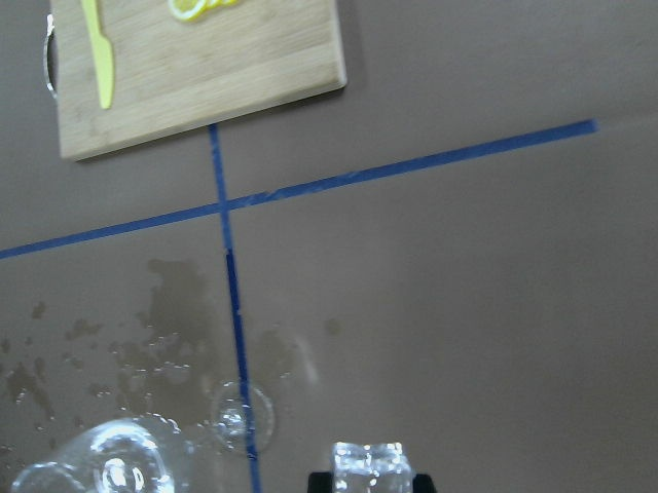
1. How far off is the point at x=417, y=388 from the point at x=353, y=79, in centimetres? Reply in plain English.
The real-world distance between the point at x=353, y=79 and the point at x=417, y=388 is approximately 26.9 cm.
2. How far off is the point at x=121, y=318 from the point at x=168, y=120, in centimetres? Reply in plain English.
The real-world distance between the point at x=168, y=120 and the point at x=121, y=318 is approximately 21.1 cm.
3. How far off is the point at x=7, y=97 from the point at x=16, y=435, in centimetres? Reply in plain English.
The real-world distance between the point at x=16, y=435 and the point at x=7, y=97 is approximately 40.6 cm.
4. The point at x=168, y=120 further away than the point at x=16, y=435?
no
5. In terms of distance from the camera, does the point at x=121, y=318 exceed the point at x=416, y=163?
yes
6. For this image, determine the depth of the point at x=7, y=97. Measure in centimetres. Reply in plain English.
The distance between the lens and the point at x=7, y=97 is 58.2 cm.
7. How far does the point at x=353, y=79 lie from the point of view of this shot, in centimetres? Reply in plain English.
Measured from the camera, the point at x=353, y=79 is 41.9 cm away.
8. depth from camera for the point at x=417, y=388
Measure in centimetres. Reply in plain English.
In this image, the depth of the point at x=417, y=388 is roughly 38.4 cm.
